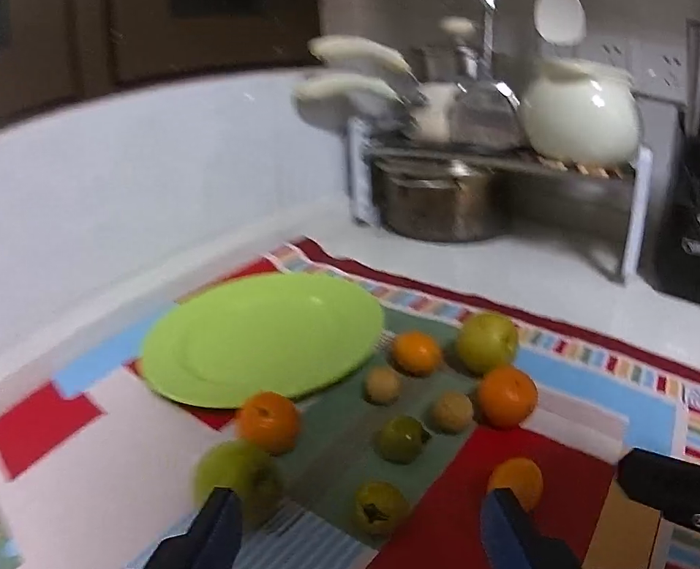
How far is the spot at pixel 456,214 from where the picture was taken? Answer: 23.0 inches
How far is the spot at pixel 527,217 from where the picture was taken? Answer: 28.6 inches
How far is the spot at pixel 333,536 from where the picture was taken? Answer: 8.5 inches
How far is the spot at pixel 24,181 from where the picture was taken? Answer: 12.7 inches
